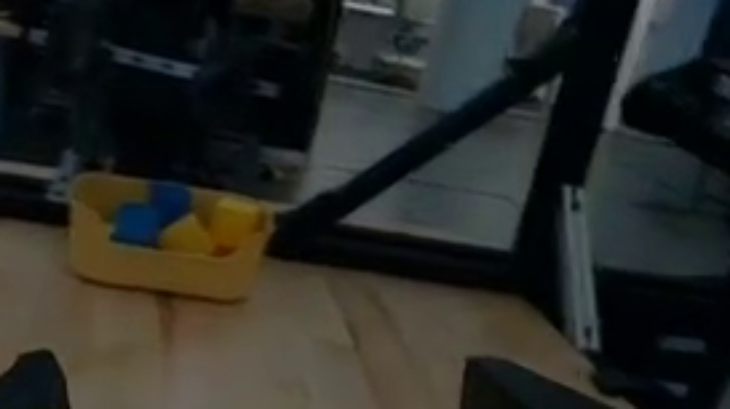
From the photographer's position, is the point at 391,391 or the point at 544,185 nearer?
the point at 391,391

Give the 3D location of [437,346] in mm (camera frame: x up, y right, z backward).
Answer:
(-105, 51, -656)

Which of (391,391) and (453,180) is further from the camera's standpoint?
(453,180)

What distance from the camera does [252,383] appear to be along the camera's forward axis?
524 millimetres

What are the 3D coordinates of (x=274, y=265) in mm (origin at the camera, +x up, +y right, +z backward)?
(-53, -79, -742)

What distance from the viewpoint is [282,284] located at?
2.304 feet

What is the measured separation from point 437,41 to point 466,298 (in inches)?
141.19

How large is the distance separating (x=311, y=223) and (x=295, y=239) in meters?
0.02

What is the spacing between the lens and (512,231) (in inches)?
36.33

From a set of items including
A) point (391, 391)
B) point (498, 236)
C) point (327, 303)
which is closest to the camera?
point (391, 391)

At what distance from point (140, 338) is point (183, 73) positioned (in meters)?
0.17

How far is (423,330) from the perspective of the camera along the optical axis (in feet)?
2.23

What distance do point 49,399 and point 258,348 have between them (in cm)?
49.9

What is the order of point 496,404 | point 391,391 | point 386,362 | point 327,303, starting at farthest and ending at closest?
point 327,303 > point 386,362 > point 391,391 > point 496,404

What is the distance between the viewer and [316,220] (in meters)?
0.78

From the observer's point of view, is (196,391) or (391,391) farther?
(391,391)

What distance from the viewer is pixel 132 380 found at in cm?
48.8

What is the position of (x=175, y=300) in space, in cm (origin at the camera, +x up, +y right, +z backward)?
(-7.0, -13.8, -61.8)

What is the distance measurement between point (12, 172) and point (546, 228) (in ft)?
1.60

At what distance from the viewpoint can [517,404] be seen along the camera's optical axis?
96mm

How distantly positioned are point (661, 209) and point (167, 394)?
3719 millimetres

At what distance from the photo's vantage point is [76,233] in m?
0.60

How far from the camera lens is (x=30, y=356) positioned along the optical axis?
10.4cm
